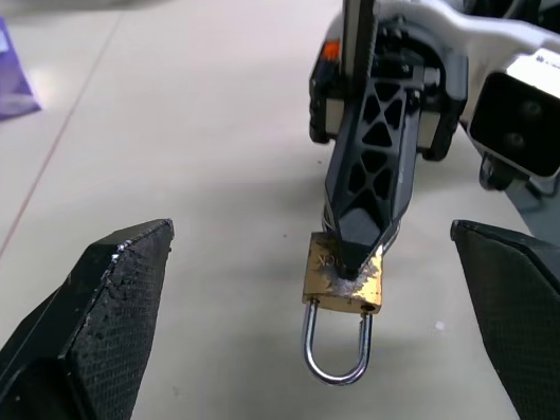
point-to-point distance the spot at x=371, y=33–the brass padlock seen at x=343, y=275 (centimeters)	8
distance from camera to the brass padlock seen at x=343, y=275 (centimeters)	13
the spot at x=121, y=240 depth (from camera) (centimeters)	8
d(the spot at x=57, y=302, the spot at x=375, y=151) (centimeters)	11
